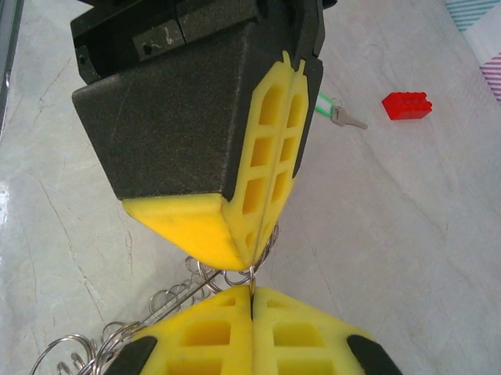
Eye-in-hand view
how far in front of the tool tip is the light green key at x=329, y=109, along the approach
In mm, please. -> 305 mm.
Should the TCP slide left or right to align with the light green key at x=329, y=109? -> Right.
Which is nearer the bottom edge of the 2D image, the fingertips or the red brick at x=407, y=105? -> The fingertips.
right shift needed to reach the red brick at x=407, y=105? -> Yes.
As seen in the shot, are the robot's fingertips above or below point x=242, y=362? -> Above.
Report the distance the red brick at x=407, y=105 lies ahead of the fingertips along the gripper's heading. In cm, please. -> 34.1 cm.
